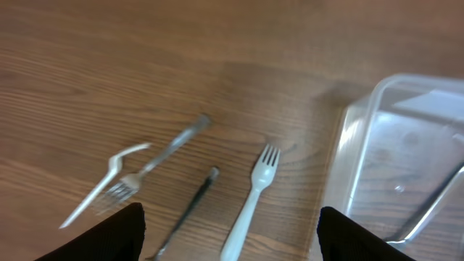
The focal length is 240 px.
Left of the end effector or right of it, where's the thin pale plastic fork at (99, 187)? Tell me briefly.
Easy: left.

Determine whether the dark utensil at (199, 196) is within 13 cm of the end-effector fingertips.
no

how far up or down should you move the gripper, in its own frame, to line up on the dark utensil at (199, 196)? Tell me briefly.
It's 13.4 cm down.

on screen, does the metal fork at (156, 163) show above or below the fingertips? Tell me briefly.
The metal fork at (156, 163) appears above the fingertips in the camera image.

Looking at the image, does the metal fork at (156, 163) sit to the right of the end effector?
no

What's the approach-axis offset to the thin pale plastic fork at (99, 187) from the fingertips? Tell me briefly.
Still 17.7 cm.

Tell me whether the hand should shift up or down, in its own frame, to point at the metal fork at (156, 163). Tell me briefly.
It's down in the gripper's frame.

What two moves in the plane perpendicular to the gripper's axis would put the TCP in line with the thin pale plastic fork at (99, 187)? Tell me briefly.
It's 17.9 cm left and 13.3 cm down.

